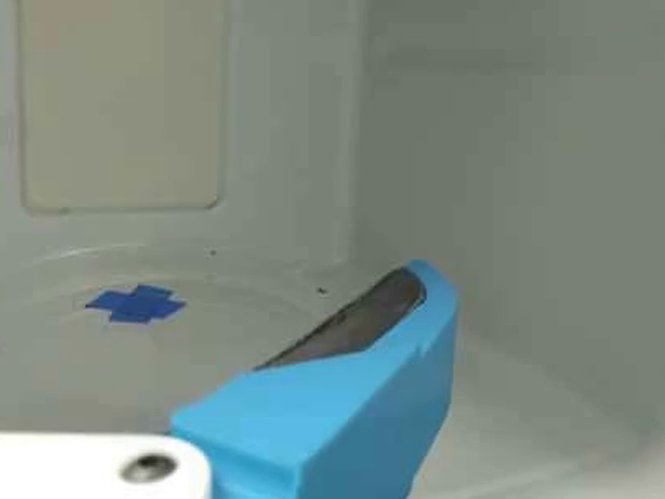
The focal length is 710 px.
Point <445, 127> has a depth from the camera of 14 inches.
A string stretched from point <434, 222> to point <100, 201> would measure 7 inches.
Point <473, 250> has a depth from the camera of 13 inches.
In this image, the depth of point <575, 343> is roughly 11 inches.
